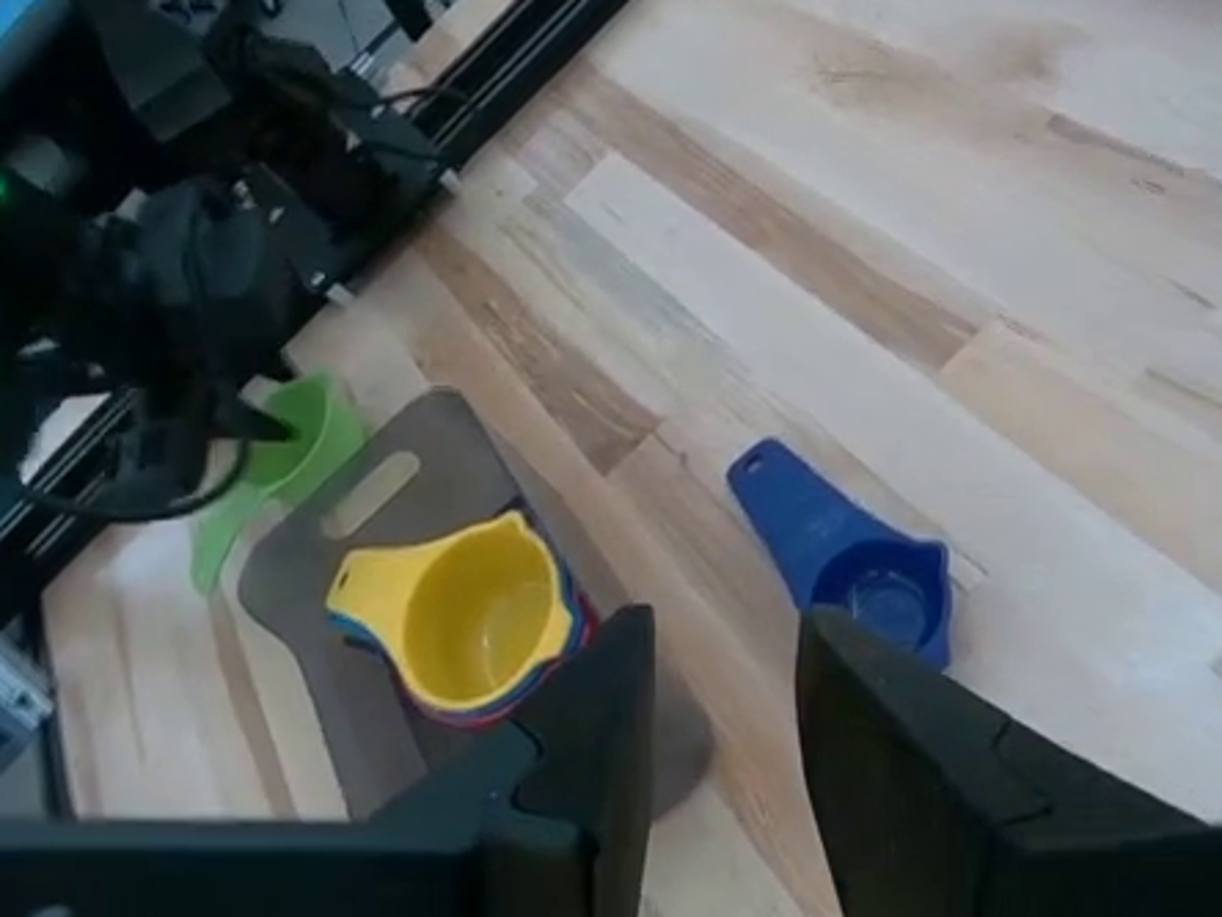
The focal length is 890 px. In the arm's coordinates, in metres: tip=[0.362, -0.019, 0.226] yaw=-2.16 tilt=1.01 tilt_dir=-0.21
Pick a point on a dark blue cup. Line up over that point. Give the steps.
Dark blue cup: at (851, 560)
Going straight down, the gripper lands at: (1047, 887)
Gap right in the image ≈ -0.042 m
Gap up in the image ≈ 0.115 m
Image right, in the arm's axes = (cos(yaw), sin(yaw)) = (cos(-2.16), sin(-2.16)) = (-0.556, -0.831)
Image up, in the arm's axes = (-sin(yaw), cos(yaw)) = (0.831, -0.556)
Move = gap right × image right + gap up × image up = -0.042 × (-0.556, -0.831) + 0.115 × (0.831, -0.556) = (0.119, -0.029) m
Goal = tip + move = (0.362, -0.019) + (0.119, -0.029) = (0.481, -0.048) m
Distance to move = √(0.119² + (-0.029)²) = 0.122 m
Lined up before the move (within 0.02 m)? 0.122 ≥ 0.02, so no
